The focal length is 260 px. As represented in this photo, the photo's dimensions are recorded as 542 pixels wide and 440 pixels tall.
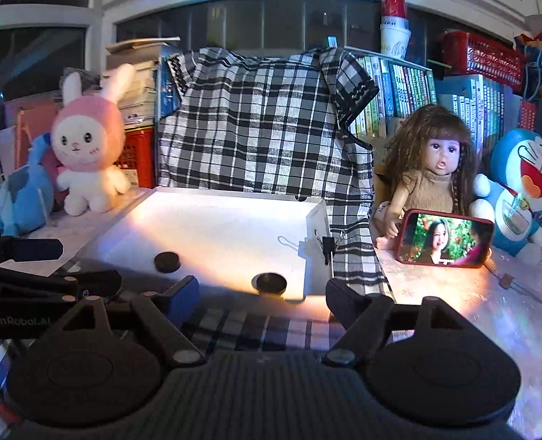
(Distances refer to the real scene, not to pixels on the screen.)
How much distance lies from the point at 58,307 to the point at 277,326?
193 mm

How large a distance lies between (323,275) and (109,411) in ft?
0.92

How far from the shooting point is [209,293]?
247 millimetres

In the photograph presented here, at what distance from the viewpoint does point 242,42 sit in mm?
661

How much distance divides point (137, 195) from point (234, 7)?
2.055 feet

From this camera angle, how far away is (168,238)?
366 mm

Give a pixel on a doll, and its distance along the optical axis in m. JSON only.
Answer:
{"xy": [434, 175], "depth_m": 0.356}

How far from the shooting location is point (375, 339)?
0.211 feet

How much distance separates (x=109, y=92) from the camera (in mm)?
386

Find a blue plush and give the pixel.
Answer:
[519, 189]

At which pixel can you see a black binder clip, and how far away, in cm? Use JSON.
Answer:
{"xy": [327, 246], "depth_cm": 30.9}

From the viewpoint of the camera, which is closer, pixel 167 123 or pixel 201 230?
pixel 201 230

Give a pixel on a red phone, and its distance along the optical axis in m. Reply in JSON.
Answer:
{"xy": [445, 242], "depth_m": 0.323}

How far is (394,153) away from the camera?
1.293 ft

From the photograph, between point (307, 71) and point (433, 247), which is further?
point (307, 71)

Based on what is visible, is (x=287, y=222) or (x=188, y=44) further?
(x=188, y=44)

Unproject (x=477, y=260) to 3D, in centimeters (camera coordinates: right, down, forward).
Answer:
(32.7, 6.5, 31.9)

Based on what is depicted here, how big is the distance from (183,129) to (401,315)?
1.571ft

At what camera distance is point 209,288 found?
245 millimetres

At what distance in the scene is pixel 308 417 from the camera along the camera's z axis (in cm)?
3.8

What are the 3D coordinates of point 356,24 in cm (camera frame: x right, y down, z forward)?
(24.5, -55.2, 56.8)
